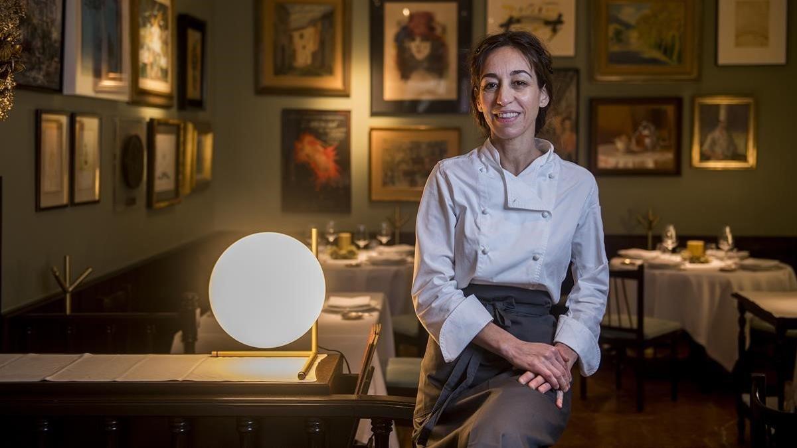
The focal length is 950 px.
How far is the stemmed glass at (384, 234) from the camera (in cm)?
740.6
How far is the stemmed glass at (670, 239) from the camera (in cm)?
723.4
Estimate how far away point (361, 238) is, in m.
7.383
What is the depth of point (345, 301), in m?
4.969
